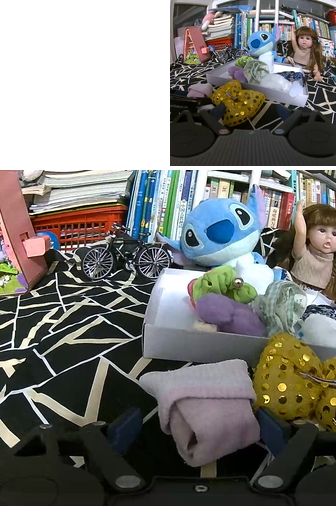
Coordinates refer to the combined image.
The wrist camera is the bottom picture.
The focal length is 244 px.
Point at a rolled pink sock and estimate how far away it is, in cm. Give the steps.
Position in the image: (209, 404)
Edge pixels: (160, 423), (256, 396)
Apparent size = √((256 - 160)² + (423 - 396)²) = 100 px
Real size ≈ 5.9 cm
Distance from the camera = focal length · real size / apparent size = 244 · 5.9 / 100 = 14.4 cm
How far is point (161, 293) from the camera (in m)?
0.362
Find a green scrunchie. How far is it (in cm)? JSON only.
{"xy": [225, 285], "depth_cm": 28.9}
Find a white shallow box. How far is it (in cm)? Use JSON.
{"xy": [202, 345], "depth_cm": 21.7}
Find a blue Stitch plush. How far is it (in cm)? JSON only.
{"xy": [222, 234], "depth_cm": 36.5}
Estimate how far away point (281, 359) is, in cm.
17.4
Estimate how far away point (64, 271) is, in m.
0.419
